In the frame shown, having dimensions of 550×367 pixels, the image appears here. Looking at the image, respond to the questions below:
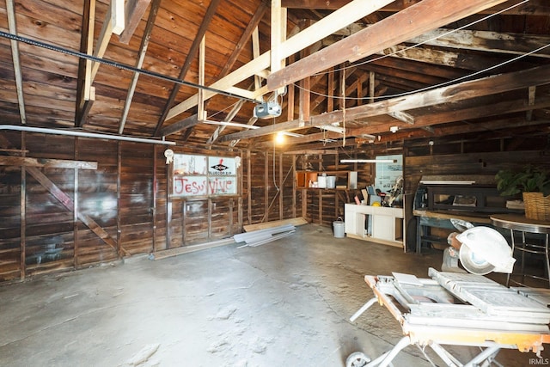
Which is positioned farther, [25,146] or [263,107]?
[25,146]

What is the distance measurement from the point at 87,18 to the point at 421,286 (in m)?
4.22

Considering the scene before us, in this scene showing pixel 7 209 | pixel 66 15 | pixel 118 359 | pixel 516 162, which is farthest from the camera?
pixel 516 162

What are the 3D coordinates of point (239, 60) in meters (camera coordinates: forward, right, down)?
(3.82, -0.58, -2.01)

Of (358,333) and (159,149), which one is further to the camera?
(159,149)

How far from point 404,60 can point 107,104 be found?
15.2 ft

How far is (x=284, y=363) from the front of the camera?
79.4 inches

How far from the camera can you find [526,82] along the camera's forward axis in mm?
2145

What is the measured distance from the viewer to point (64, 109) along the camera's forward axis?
371 cm

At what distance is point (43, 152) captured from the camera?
3.86 metres

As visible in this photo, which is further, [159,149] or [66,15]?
[159,149]

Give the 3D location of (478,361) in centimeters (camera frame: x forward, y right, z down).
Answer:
(140, 122, 107)

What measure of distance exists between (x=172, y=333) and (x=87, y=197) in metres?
3.24

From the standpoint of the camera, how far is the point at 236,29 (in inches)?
135

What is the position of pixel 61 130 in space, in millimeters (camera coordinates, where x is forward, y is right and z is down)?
(3834, -3502, -874)

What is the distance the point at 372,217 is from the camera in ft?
19.0

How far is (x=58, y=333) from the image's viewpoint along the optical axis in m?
2.42

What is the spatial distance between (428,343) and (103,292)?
12.7ft

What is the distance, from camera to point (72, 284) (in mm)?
3555

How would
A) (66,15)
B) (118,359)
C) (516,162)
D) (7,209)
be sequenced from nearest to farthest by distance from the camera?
(118,359), (66,15), (7,209), (516,162)

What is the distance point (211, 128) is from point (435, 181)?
5.12 meters

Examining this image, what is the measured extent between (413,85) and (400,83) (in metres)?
0.27

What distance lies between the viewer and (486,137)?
4707 mm
